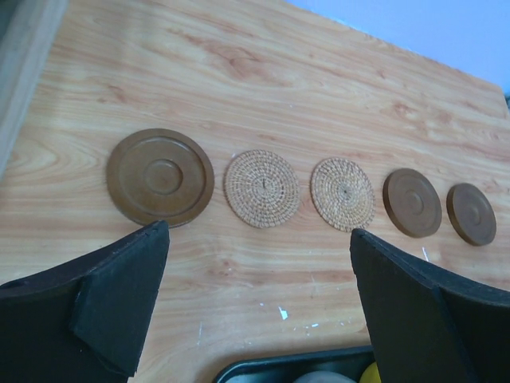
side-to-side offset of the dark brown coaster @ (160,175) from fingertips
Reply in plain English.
The lateral offset of the dark brown coaster @ (160,175) from the gripper fingertips is 10.7cm left.
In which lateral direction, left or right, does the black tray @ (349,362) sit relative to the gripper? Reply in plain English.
Aligning the TCP with the black tray requires a shift to the right.
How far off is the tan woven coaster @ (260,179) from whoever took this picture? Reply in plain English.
The depth of the tan woven coaster @ (260,179) is 37.7cm.
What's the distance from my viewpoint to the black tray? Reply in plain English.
The range from the camera to the black tray is 34.0cm.
